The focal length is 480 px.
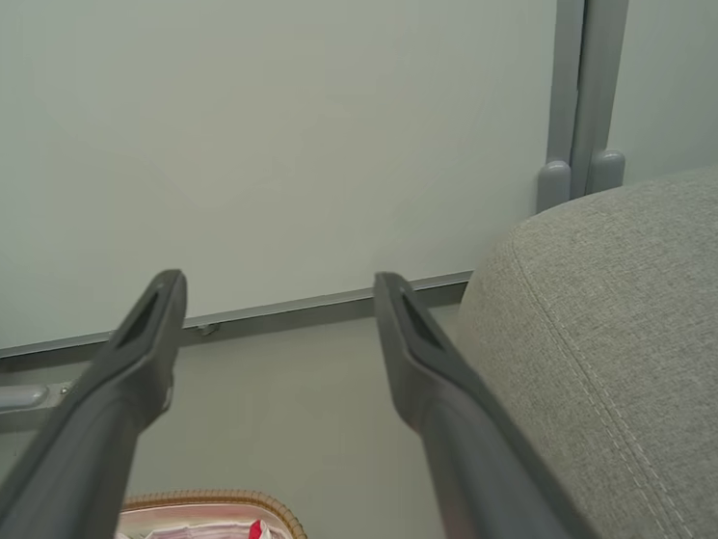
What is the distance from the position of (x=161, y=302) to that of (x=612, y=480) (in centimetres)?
24.7

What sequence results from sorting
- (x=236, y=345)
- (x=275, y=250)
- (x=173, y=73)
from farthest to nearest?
(x=236, y=345) → (x=275, y=250) → (x=173, y=73)

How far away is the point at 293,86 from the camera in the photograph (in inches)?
21.90

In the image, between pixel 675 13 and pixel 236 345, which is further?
pixel 236 345

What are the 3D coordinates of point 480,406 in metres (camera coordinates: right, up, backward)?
(0.018, -0.021, -0.080)

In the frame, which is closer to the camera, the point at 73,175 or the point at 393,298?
the point at 393,298

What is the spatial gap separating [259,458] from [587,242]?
1.566ft

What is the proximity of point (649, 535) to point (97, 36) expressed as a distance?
62.2 centimetres

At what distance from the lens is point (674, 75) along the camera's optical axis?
61.6 centimetres

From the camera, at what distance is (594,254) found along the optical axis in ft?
1.14

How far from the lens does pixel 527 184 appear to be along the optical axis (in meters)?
0.68

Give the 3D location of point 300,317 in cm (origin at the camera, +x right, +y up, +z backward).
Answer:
(-10.3, -8.5, -83.3)

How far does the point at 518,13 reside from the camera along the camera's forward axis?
549 millimetres

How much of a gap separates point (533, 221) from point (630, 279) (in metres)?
0.11

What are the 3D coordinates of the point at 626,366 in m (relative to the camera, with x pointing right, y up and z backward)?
(0.139, -0.051, -0.282)

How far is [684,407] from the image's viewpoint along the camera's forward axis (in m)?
0.26

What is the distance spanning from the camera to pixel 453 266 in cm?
75.0

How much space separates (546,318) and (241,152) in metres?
0.42

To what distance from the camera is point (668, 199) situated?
0.37m

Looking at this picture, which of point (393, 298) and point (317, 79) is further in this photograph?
point (317, 79)

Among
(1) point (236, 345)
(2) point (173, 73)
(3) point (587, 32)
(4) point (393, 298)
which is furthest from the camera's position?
(1) point (236, 345)

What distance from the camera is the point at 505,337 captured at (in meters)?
0.36

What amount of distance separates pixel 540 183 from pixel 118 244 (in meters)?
0.59
